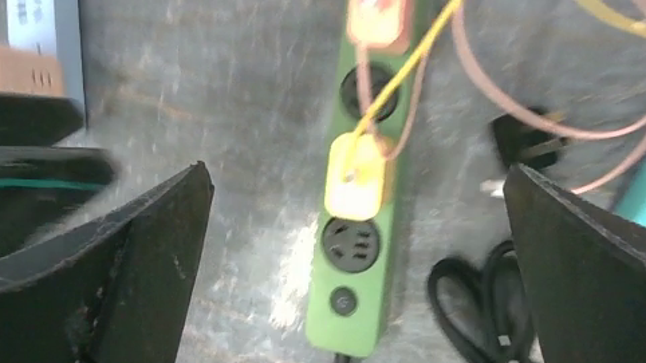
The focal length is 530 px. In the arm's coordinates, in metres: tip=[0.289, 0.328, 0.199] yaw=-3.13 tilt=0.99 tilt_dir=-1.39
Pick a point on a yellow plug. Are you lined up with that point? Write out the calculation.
Yellow plug: pixel (359, 178)
Where the gripper would land if lowered straight down: (437, 167)
Offset right in the picture ≈ -0.030 m
Offset up in the picture ≈ -0.005 m
Picture right, in the arm's axes = (cos(yaw), sin(yaw)) = (cos(-3.13), sin(-3.13)) = (-1.000, -0.012)
Picture up, in the arm's axes = (-sin(yaw), cos(yaw)) = (0.012, -1.000)
Move = offset right × picture right + offset up × picture up = -0.030 × (-1.000, -0.012) + (-0.005) × (0.012, -1.000) = (0.030, 0.005) m
Goal = tip + move = (0.289, 0.328) + (0.030, 0.005) = (0.319, 0.333) m
Distance to move = √(0.030² + 0.005²) = 0.030 m
Lined up (within 0.02 m)? 0.030 ≥ 0.02, so no
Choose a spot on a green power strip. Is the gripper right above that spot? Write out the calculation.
Green power strip: pixel (354, 252)
Where the gripper would land if lowered straight down: (437, 167)
Offset right in the picture ≈ -0.047 m
Offset up in the picture ≈ -0.049 m
Picture right, in the arm's axes = (cos(yaw), sin(yaw)) = (cos(-3.13), sin(-3.13)) = (-1.000, -0.012)
Picture up, in the arm's axes = (-sin(yaw), cos(yaw)) = (0.012, -1.000)
Move = offset right × picture right + offset up × picture up = -0.047 × (-1.000, -0.012) + (-0.049) × (0.012, -1.000) = (0.046, 0.050) m
Goal = tip + move = (0.289, 0.328) + (0.046, 0.050) = (0.335, 0.378) m
Distance to move = √(0.046² + 0.050²) = 0.068 m
Lined up (within 0.02 m)? 0.068 ≥ 0.02, so no
